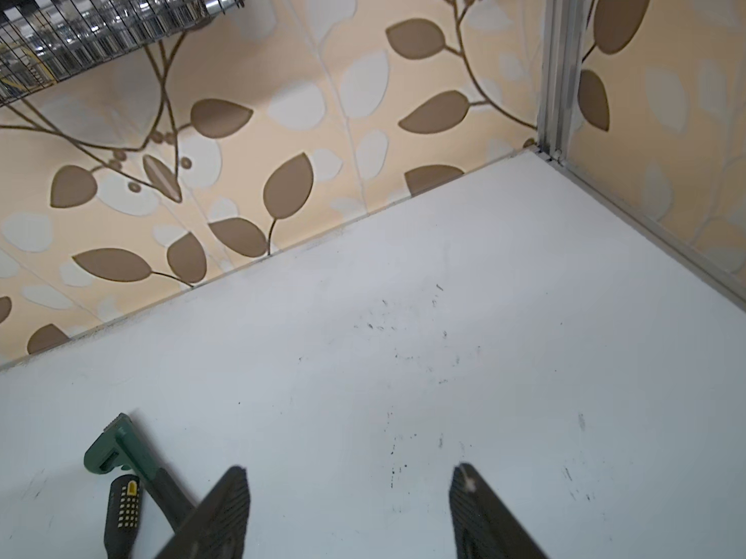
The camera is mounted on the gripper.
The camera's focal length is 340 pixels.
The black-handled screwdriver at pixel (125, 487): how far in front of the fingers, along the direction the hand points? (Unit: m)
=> 0.17 m
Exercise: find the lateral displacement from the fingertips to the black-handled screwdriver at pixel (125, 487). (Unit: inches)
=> left: 9 in
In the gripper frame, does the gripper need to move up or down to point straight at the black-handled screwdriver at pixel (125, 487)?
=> down
